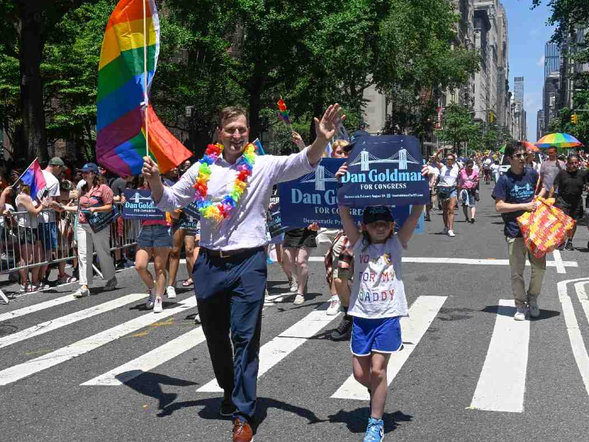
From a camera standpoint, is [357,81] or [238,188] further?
[357,81]

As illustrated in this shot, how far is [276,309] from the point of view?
9.23 metres

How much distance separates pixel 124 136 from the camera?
5.60 meters

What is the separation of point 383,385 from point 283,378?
1719mm

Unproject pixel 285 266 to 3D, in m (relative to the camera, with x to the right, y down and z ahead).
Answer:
(-0.12, 0.62, 10.23)

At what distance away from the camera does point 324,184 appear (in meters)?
7.26

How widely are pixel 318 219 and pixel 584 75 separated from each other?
29.6 metres

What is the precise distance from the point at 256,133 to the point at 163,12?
8.17m

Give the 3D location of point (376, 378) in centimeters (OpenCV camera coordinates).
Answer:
(51, 98, 464)

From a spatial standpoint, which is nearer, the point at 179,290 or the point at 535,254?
the point at 535,254

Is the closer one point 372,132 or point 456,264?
point 456,264

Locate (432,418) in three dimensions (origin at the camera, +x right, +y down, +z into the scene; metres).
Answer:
(0.96, 1.37, 5.17)

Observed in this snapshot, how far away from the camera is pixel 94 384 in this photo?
20.1 feet

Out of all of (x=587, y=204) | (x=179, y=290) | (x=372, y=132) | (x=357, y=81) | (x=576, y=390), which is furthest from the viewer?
(x=372, y=132)

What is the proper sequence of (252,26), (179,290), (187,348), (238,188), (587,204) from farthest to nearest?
(252,26), (587,204), (179,290), (187,348), (238,188)

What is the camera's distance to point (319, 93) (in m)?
32.7

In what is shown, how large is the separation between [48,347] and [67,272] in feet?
19.3

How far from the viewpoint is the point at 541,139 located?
89.2ft

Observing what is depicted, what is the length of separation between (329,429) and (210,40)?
24.7 metres

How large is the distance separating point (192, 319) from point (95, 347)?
1.42m

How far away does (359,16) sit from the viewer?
28.6 m

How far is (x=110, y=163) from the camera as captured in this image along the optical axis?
5.64m

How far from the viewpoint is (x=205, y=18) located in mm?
22950
